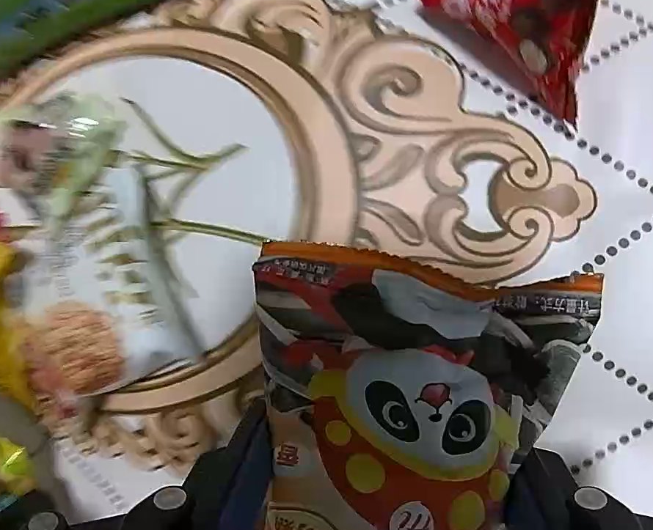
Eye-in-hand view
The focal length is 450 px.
> Depth reading at pixel (493, 434)? I need it in centimeters.
roughly 9.0 centimetres
> Is pixel (191, 513) less than 11 centimetres out from the lens? (Y/N)
Y
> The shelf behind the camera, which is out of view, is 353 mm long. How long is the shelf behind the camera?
The shelf behind the camera is 353 mm long.
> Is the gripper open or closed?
The gripper is partly open, with its jaws on either side of a packet.
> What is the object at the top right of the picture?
It is a shiny red packet, partly cut off by the top edge.
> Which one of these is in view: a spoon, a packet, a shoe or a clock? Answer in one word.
Packet
> How far does the camera sit from the orange panda snack packet at pixel (404, 420)? I need it in centimeters.
roughly 9.5 centimetres
